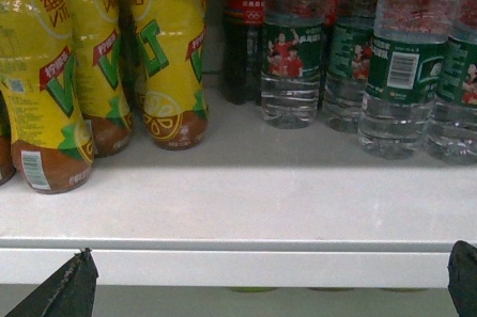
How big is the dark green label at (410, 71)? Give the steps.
Actual span ~ 5.8 cm
Edges: (371, 66), (438, 75)
Span in the image = sqrt((438 - 371)**2 + (75 - 66)**2) = 68 px
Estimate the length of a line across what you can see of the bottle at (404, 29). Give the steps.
Actual span ~ 6.1 cm
Edges: (374, 24), (446, 37)
Span in the image = sqrt((446 - 374)**2 + (37 - 24)**2) = 73 px
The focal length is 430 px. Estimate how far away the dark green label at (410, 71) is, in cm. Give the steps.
Depth = focal length * actual span / span in the image = 430 * 5.8 / 68 = 36.7 cm
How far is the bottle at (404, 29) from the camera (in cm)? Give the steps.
Depth = focal length * actual span / span in the image = 430 * 6.1 / 73 = 35.9 cm
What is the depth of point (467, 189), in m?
0.38
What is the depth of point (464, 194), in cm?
37.4
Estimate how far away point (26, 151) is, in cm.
34.7
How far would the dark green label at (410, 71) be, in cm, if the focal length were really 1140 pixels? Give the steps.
Depth = focal length * actual span / span in the image = 1140 * 5.8 / 68 = 97.2 cm
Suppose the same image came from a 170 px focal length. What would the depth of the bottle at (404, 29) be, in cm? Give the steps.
Depth = focal length * actual span / span in the image = 170 * 6.1 / 73 = 14.2 cm
